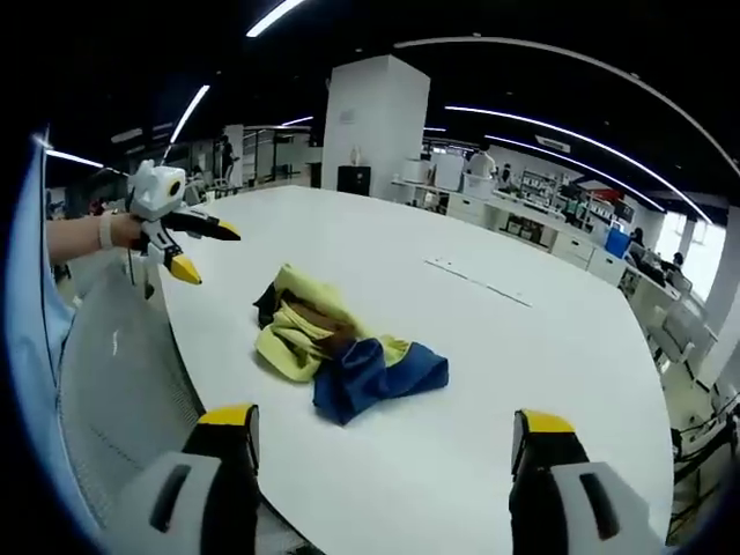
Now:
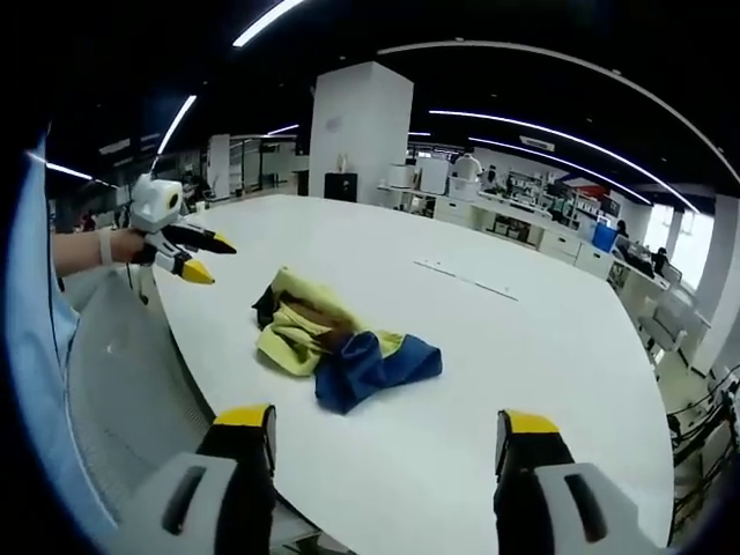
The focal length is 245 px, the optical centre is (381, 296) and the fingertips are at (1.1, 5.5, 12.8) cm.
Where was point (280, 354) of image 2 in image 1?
[278, 357]
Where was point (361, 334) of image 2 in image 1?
[364, 341]
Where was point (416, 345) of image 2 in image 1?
[423, 354]
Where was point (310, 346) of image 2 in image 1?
[310, 350]
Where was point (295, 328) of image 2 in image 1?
[295, 331]
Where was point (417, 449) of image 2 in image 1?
[417, 465]
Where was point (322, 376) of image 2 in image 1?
[321, 383]
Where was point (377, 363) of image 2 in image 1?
[380, 373]
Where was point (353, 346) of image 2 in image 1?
[355, 354]
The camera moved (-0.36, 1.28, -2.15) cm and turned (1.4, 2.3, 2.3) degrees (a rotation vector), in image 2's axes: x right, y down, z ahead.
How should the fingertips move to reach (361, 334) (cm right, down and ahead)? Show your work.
In image 1: (364, 341)
Lens distortion: small
With the camera's turn undone = (364, 341) rotated by (-1.4, -2.3, -2.3) degrees = (356, 348)
Shift in y = 348 − 334 = 14 px
Pixels from centre = 348 − 296 = 52 px
Depth = (focal length × move down − pixels from centre × move ahead) ÷ shift = (245 × 1.28 − 52 × (-2.15)) ÷ 14 = (313.6 − (-111.8)) ÷ 14 = 425.4 ÷ 14 = 30.4 cm
Right of the camera ≈ -2.6 cm
Down from the camera ≈ 4.9 cm
Offset = (right, down, depth) − fingertips = (-2.6, 4.9, 30.4) − (1.1, 5.5, 12.8) = (-3.7, -0.6, 17.6) cm
Would closing now pinch that exact spot? no
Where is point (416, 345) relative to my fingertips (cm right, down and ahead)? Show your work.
In image 1: (423, 354)
Lens distortion: too large to triangulate
Estimated depth ≈ 31.2 cm
Right of the camera ≈ 4.5 cm
Down from the camera ≈ 6.4 cm
Offset = (right, down, depth) − fingertips = (4.5, 6.4, 31.2) − (1.1, 5.5, 12.8) = (3.4, 0.9, 18.4) cm
Would closing now pinch that exact spot? no
